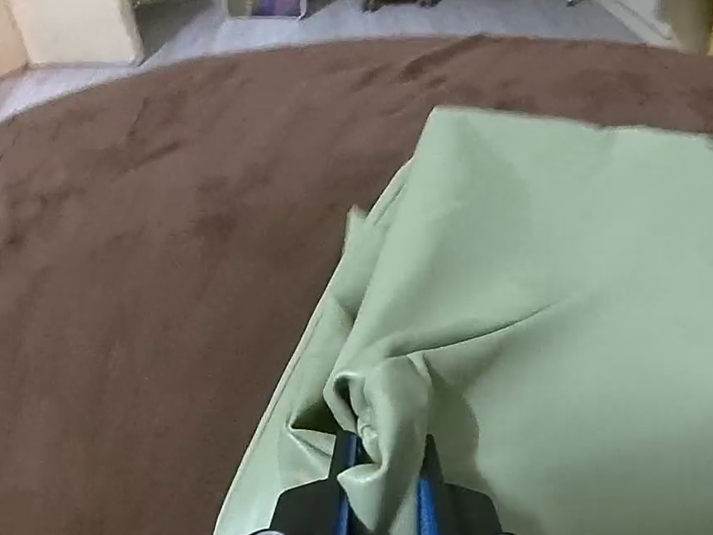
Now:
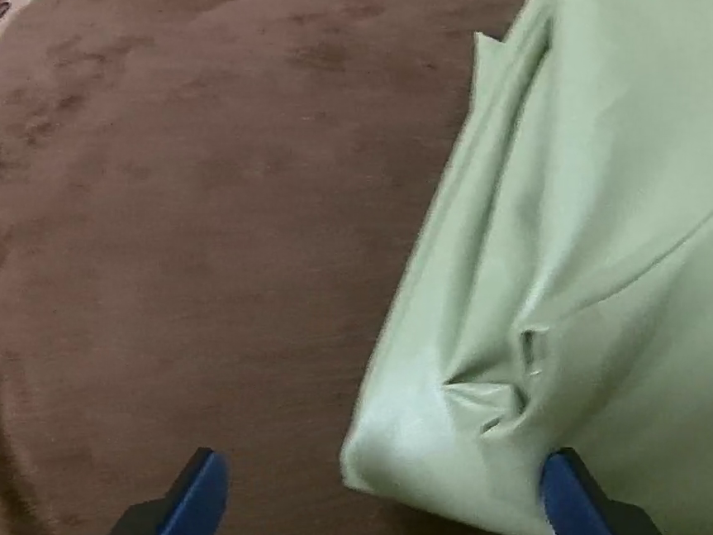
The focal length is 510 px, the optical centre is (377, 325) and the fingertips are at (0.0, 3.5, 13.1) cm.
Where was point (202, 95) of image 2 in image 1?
[120, 250]
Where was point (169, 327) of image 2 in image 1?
[73, 450]
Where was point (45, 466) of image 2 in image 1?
out of view
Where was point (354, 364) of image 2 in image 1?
[215, 495]
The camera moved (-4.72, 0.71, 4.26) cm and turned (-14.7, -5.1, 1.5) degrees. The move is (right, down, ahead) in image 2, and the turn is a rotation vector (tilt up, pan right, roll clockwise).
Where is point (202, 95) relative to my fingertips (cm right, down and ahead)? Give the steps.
Match in image 1: (120, 250)
Lens distortion: too large to triangulate
Estimated depth ≈ 24.8 cm
Right of the camera ≈ -9.7 cm
Down from the camera ≈ -12.6 cm
From the fingertips = (right, down, depth) - fingertips = (-9.7, -12.6, 24.8) - (0.0, 3.5, 13.1) = (-9.7, -16.1, 11.7) cm
Between the fingers? no
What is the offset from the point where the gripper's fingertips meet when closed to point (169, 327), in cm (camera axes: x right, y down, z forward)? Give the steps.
Match in image 1: (73, 450)
Lens distortion: too large to triangulate
Estimated depth ≈ 20.4 cm
Right of the camera ≈ -8.9 cm
Down from the camera ≈ 0.1 cm
From the fingertips = (right, down, depth) - fingertips = (-8.9, 0.1, 20.4) - (0.0, 3.5, 13.1) = (-8.9, -3.4, 7.3) cm
Between the fingers? no
